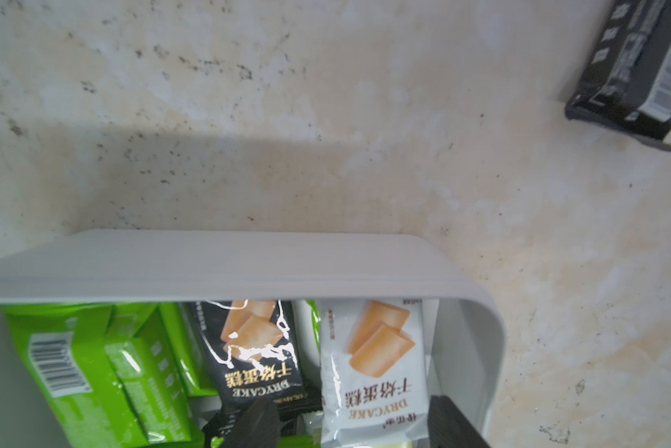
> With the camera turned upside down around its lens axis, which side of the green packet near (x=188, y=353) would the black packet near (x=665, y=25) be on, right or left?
left
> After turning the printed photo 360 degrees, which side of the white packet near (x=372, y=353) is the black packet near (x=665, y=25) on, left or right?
right
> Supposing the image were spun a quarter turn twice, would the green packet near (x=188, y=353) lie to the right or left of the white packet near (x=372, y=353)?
right
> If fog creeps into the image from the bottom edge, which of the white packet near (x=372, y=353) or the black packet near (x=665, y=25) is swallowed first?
the white packet
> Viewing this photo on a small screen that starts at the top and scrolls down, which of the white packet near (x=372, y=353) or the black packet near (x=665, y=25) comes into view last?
the white packet
